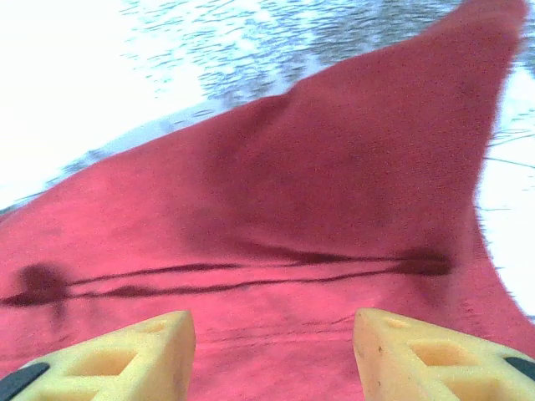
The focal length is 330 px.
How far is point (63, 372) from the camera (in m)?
0.06
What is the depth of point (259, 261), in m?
0.14
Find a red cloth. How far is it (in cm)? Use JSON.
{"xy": [314, 204], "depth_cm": 12.9}
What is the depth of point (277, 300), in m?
0.14
